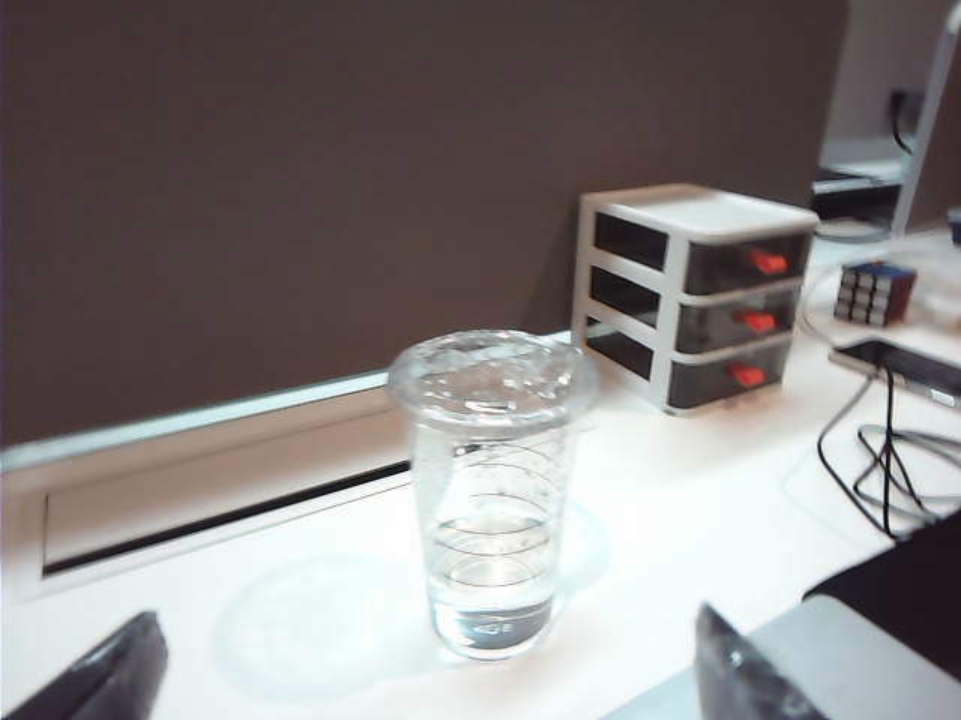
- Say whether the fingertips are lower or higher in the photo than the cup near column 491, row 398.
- lower
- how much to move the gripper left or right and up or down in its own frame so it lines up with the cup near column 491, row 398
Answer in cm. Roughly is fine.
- right by 1 cm / down by 7 cm
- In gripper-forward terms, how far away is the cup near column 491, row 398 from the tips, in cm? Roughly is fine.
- about 18 cm
